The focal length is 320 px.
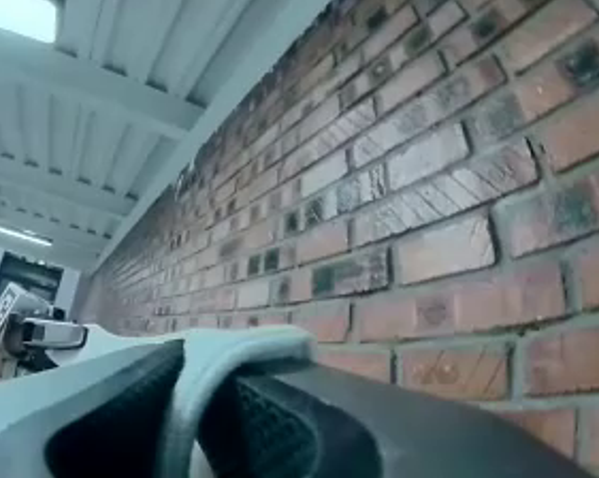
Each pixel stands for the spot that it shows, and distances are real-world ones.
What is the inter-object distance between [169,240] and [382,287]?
991 mm

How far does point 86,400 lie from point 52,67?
5.627 feet

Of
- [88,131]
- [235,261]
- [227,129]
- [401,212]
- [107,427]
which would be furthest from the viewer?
[88,131]

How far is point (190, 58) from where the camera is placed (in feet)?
4.192

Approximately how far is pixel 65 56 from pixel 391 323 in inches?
67.66

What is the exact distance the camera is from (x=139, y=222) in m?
1.869

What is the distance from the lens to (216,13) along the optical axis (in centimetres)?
107.7

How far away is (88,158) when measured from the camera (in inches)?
80.11

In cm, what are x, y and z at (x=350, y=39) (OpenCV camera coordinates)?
(12.0, -37.7, 57.6)

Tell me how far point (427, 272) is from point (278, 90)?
60.2cm

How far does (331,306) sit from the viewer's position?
18.62 inches

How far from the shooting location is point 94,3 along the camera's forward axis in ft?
3.013

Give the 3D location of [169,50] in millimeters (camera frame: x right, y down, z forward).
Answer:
(-548, -858, 1218)

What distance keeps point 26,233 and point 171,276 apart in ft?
9.722

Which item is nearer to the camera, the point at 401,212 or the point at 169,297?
the point at 401,212

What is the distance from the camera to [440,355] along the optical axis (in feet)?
1.103

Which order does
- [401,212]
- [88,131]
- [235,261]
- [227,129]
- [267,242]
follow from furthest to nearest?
[88,131] > [227,129] > [235,261] > [267,242] > [401,212]

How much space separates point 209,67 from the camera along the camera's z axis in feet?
4.391

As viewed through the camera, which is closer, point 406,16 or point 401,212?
point 401,212

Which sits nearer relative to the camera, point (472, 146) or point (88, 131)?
point (472, 146)

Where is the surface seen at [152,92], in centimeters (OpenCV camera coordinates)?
(-72.1, -74.7, 141.1)

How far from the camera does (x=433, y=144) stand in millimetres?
399

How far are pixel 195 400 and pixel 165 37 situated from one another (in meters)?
1.499
